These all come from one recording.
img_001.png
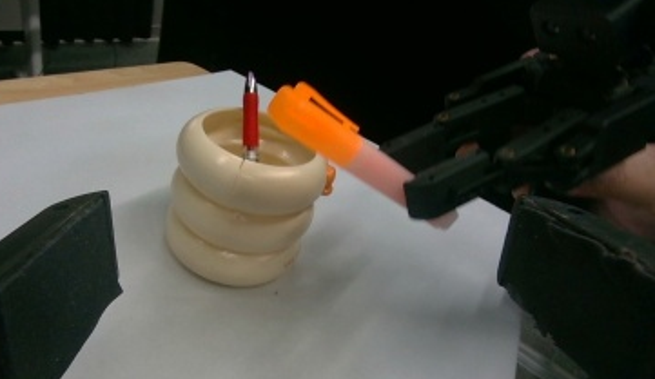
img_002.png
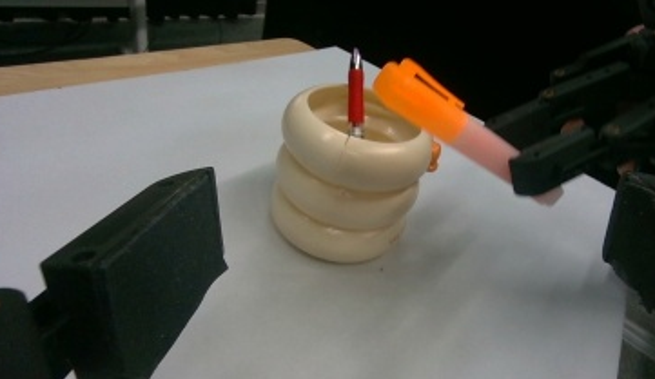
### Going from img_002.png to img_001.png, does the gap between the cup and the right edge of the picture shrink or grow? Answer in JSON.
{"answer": "grow"}

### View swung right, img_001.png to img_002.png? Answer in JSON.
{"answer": "no"}

